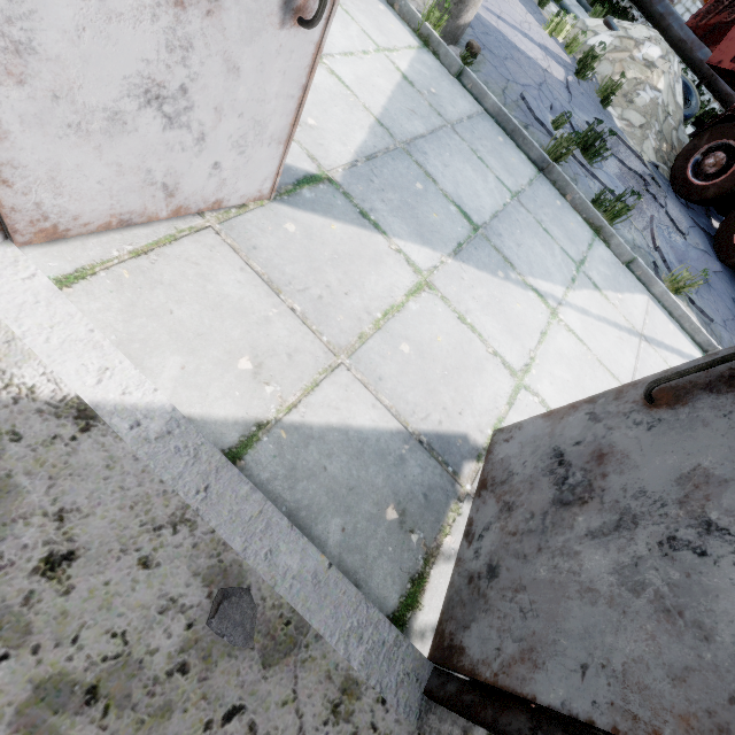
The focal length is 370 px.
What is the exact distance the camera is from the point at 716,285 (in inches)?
236

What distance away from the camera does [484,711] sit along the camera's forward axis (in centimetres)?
119

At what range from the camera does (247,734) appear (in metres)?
1.15

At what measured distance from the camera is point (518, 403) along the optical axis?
8.30 feet

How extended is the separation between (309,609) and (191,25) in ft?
6.49

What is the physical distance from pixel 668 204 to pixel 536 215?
461 centimetres

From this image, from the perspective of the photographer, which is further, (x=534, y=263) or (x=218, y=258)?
(x=534, y=263)

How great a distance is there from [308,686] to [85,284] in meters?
1.77

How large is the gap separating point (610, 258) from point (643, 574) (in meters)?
4.34

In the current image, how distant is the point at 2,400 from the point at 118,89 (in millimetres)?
1058

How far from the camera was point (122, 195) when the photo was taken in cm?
148

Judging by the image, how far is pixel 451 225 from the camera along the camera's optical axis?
304 centimetres

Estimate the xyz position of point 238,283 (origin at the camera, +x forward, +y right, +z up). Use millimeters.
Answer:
(1886, -663, 433)

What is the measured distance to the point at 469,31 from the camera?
530 centimetres

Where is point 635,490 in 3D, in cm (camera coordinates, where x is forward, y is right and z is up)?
(122, 89, -41)

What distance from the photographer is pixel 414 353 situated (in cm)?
226

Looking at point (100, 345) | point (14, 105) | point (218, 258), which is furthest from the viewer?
point (218, 258)

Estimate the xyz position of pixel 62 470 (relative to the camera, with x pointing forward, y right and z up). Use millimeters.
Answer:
(1191, -988, -333)

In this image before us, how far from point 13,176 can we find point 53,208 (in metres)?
0.18

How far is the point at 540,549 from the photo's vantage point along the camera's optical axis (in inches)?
54.2

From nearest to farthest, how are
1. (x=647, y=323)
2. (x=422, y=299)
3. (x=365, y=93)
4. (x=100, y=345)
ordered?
(x=100, y=345) → (x=422, y=299) → (x=365, y=93) → (x=647, y=323)

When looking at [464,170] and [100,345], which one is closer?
[100,345]

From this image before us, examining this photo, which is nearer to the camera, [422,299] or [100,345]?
[100,345]
